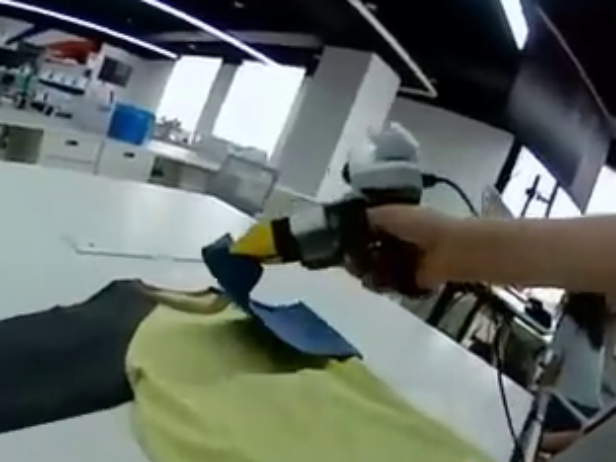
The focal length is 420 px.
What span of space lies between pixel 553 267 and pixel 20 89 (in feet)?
20.918

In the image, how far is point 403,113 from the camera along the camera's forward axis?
5615 mm

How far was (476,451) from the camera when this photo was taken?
429mm

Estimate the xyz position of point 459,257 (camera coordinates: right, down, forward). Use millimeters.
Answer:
(131, 19, 344)

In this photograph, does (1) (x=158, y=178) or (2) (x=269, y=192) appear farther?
(1) (x=158, y=178)

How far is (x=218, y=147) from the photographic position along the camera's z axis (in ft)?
13.566

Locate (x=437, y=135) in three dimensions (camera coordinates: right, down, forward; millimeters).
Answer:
(1745, -1331, 5341)

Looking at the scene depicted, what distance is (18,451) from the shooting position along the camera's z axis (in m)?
0.180

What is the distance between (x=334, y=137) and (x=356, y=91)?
62.3 centimetres

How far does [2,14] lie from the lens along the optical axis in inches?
182.04

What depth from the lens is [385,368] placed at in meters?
0.582

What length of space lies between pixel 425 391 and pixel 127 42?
7.302 meters

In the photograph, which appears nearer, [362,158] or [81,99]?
[362,158]

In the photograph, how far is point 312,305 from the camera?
724mm

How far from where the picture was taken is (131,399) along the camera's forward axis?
28.3cm

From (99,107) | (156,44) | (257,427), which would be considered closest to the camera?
(257,427)

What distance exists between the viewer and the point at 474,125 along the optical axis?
16.817 feet

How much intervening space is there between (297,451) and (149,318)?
0.217m

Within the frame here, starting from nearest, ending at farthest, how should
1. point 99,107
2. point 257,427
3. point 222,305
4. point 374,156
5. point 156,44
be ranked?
point 257,427 → point 374,156 → point 222,305 → point 99,107 → point 156,44

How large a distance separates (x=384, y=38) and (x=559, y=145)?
3.810 m

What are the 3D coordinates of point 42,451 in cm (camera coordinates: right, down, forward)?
(-16.4, 13.1, 19.2)

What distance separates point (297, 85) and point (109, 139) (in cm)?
379.5

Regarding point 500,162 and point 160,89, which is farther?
point 160,89
